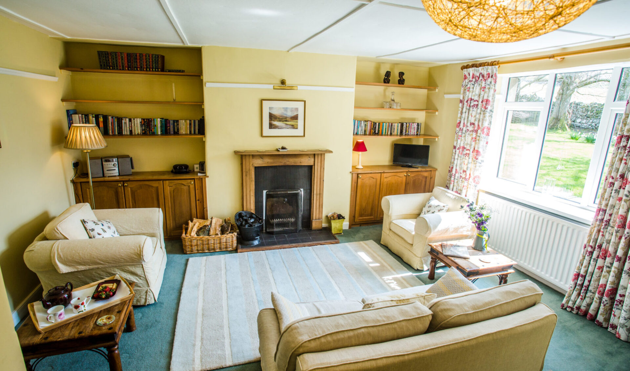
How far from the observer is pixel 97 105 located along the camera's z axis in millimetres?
4086

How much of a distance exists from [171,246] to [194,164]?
3.88 feet

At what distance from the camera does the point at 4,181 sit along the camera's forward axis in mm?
2584

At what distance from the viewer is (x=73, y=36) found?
3.32 meters

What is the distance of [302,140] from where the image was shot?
4.45 metres

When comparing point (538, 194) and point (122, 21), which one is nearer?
point (122, 21)

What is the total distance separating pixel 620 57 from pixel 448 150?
222 cm

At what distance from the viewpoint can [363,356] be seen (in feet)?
4.31

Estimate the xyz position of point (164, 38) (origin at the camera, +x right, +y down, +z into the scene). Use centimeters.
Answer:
(-158, -155, 334)

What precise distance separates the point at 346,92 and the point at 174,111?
2404 millimetres

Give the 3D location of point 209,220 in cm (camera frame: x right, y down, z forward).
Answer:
(-140, 47, 421)

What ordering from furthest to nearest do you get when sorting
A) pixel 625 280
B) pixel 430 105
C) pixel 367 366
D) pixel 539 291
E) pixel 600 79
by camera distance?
pixel 430 105, pixel 600 79, pixel 625 280, pixel 539 291, pixel 367 366

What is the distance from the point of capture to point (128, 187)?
13.0ft

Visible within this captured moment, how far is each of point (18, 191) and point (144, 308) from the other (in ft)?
4.87

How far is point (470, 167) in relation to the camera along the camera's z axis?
168 inches

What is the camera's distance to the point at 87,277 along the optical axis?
103 inches

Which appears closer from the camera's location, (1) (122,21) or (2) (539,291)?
(2) (539,291)

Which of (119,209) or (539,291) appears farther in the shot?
(119,209)

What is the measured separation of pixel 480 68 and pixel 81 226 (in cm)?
475

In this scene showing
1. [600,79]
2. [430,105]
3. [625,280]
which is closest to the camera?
[625,280]

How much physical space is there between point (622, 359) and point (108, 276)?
4.13m

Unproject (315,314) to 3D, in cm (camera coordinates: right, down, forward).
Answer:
(0, 83, 204)

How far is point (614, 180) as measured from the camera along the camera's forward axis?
8.82 feet
